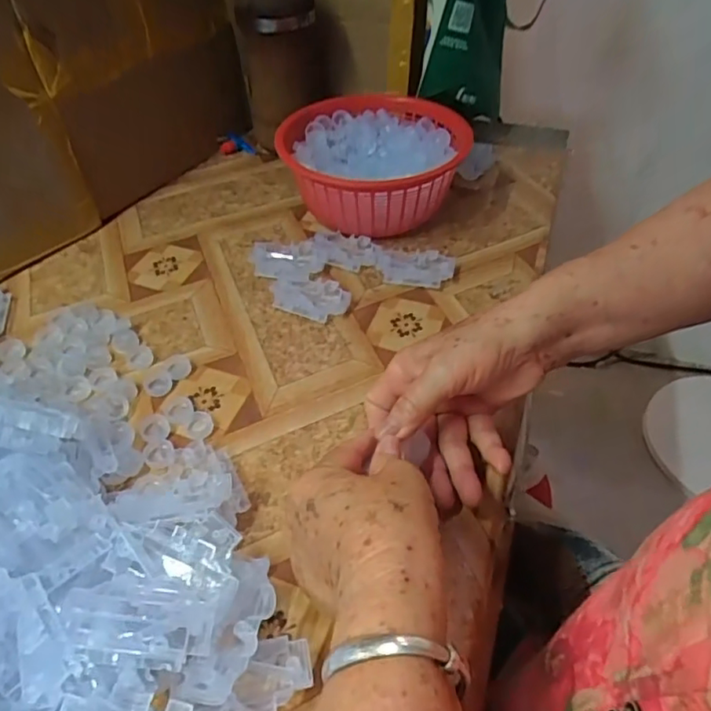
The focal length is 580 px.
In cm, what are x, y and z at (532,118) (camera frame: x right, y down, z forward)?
(30.5, -40.8, 99.2)

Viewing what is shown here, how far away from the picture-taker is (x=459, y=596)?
327mm

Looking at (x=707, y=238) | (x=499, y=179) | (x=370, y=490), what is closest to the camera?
(x=370, y=490)

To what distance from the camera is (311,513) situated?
10.91 inches

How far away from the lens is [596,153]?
1.126 m

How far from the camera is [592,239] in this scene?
4.098ft

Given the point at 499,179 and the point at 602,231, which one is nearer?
the point at 499,179

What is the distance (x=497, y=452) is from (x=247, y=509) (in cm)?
16.0

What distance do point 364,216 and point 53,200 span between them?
0.306m

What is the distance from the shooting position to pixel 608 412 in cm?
121.1

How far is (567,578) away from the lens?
17.49 inches

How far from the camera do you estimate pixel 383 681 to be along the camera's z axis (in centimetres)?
19.6

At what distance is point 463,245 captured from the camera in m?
0.559

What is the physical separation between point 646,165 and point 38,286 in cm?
116.3

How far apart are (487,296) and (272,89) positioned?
1.792 feet

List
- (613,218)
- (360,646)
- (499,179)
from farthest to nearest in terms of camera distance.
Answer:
(613,218)
(499,179)
(360,646)

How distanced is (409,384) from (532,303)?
0.092 m

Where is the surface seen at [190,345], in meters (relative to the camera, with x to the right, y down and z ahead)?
(-0.136, -0.008, 0.475)

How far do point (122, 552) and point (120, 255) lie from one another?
35.7cm

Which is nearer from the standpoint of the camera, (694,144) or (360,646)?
(360,646)

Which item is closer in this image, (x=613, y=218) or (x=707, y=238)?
(x=707, y=238)

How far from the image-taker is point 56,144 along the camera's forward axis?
1.792 feet

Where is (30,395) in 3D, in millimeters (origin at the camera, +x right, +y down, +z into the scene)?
(-238, 29, 423)
